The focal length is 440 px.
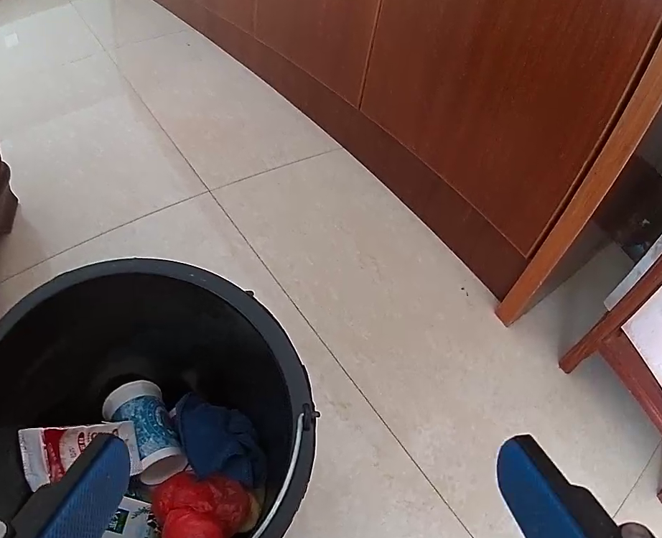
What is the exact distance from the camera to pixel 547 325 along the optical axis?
636mm

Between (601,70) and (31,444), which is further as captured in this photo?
(601,70)

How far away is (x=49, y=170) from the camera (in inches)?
27.81

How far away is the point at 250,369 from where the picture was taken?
0.334m

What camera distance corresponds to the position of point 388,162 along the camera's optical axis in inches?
28.98

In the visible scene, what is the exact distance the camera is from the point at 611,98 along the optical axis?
1.220ft

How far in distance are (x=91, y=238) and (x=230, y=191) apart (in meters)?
0.242

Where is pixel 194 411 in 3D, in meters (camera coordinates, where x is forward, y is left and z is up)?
(0.367, 0.122, -0.126)

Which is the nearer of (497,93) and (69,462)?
(69,462)

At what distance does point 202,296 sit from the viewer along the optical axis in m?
0.303

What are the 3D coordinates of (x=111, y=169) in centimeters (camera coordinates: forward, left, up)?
(72.2, 39.6, 18.9)

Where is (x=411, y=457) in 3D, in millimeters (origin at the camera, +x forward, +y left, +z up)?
(479, -97, -220)

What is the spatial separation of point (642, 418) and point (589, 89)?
508 millimetres

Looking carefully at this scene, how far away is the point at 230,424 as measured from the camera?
372 mm

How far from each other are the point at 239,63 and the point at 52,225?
0.649 m

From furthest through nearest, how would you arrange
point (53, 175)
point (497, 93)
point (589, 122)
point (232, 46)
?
point (232, 46) → point (53, 175) → point (497, 93) → point (589, 122)

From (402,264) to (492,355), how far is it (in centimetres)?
19.2

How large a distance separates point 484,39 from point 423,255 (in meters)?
0.343

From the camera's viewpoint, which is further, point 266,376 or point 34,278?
point 34,278

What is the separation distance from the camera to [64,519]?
6.5cm

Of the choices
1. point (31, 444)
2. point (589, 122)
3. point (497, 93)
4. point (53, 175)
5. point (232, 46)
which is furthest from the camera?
point (232, 46)

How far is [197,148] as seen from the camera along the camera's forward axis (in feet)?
2.573

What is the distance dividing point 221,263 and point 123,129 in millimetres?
430
